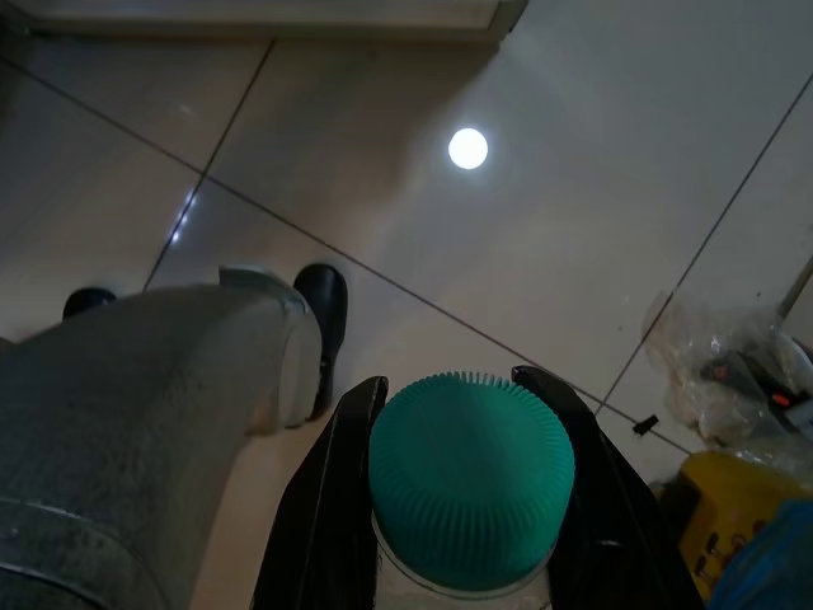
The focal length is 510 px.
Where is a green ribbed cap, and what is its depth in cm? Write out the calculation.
Location: (473, 469)
Opposite edges: (370, 481), (573, 481)
Size in pixels = 573 − 370 = 203 px
Actual size ≈ 2.7 cm
Depth = focal length × actual size / size in pixels = 510 × 2.7 / 203 = 6.8 cm
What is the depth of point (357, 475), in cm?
7.1
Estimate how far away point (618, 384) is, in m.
0.661
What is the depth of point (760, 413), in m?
0.624
